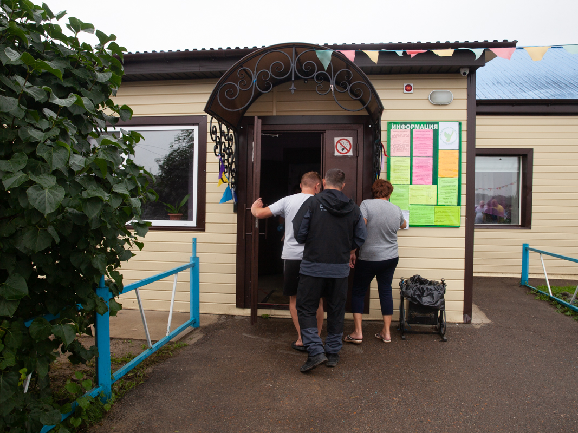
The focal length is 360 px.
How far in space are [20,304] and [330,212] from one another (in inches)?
86.8

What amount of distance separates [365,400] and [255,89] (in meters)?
3.51

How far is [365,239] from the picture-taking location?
3450 mm

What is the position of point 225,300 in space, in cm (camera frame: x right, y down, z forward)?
(-84, 111, 475)

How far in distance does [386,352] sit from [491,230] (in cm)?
495

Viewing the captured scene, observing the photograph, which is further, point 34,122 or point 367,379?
point 367,379

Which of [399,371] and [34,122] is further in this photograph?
[399,371]

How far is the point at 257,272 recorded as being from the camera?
3.73 meters

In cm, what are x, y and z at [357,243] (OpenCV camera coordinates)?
(64, 25, 333)

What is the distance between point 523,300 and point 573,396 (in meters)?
3.21

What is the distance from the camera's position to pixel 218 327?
430cm

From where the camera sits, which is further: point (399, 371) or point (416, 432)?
point (399, 371)

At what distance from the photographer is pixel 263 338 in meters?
3.94

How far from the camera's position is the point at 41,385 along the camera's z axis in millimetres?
1876

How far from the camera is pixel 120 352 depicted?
3623 mm

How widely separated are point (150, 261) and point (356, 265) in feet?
9.25

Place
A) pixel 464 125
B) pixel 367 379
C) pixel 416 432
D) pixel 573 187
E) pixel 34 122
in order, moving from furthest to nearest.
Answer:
pixel 573 187 → pixel 464 125 → pixel 367 379 → pixel 416 432 → pixel 34 122

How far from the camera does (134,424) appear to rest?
2.45 m

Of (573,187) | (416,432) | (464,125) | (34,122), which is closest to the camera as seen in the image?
(34,122)

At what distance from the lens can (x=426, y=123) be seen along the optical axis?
14.5 feet

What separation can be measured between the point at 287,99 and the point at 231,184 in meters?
1.32

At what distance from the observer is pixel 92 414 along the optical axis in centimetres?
243

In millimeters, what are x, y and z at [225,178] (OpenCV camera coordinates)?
(-800, -473, 4504)
